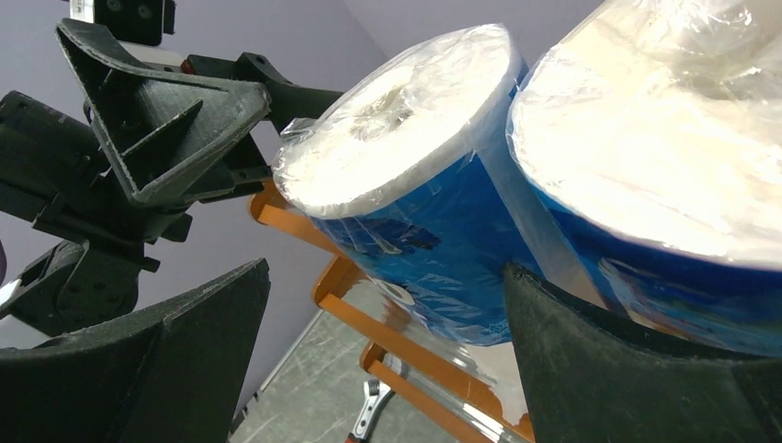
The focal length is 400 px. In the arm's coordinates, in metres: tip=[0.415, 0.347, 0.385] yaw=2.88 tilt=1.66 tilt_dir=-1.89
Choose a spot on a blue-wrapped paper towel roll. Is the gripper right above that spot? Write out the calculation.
Blue-wrapped paper towel roll: pixel (381, 173)
Where the gripper would land: (382, 269)
Gap right in the image ≈ 0.022 m
Gap up in the image ≈ 0.009 m
Image right, in the arm's axes = (cos(yaw), sin(yaw)) = (cos(2.88), sin(2.88)) = (-0.966, 0.259)
Image up, in the arm's axes = (-sin(yaw), cos(yaw)) = (-0.259, -0.966)
Move = gap right · image right + gap up · image up = 0.022 · (-0.966, 0.259) + 0.009 · (-0.259, -0.966) = (-0.024, -0.003) m
New position = tip + move = (0.415, 0.347) + (-0.024, -0.003) = (0.391, 0.344) m
Distance to move = √((-0.024)² + (-0.003)²) = 0.024 m
Lined up (within 0.02 m)? 0.024 ≥ 0.02, so no
